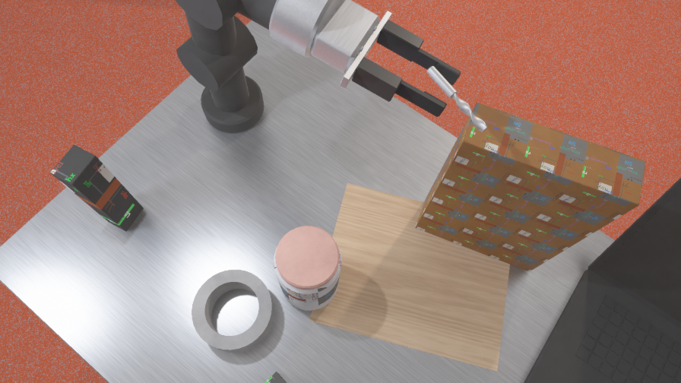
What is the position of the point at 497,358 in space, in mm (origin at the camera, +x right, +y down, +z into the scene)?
(233, 248, 724)

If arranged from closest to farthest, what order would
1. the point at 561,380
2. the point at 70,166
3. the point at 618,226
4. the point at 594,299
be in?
the point at 70,166 → the point at 561,380 → the point at 594,299 → the point at 618,226

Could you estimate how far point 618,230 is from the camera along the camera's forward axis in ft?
5.814

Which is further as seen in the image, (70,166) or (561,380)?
(561,380)

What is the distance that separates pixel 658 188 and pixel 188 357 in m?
1.844

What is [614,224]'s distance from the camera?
178.1 cm

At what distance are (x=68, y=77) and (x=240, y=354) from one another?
1690 millimetres

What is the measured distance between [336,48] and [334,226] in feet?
1.335

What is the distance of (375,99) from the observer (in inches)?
35.28

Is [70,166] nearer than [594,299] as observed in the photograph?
Yes

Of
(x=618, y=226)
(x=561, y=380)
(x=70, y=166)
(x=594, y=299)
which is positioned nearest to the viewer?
(x=70, y=166)

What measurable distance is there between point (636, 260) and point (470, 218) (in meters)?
0.271

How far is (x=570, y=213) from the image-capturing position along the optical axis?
1.894ft

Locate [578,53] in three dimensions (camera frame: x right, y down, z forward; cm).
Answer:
(102.1, -59.1, 208.5)

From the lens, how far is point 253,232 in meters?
0.786

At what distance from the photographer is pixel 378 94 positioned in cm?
44.7

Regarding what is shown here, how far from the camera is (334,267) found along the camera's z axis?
2.008 feet

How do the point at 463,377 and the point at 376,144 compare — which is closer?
the point at 463,377

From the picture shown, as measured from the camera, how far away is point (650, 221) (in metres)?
0.699

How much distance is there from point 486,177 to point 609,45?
192.4 cm

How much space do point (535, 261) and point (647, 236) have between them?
0.525 ft

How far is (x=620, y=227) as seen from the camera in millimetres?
1777

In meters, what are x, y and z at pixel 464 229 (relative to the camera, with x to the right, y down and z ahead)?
(0.187, 0.058, 0.731)
